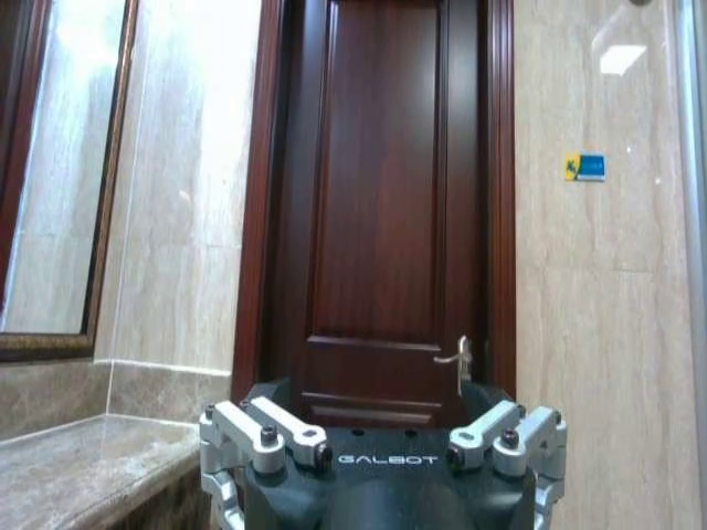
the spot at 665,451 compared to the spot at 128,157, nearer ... The spot at 665,451
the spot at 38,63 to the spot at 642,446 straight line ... 1940 millimetres
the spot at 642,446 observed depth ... 1007 millimetres
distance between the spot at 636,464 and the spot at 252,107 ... 1397 millimetres
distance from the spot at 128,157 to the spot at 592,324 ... 1491 millimetres
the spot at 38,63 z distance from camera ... 1075 millimetres
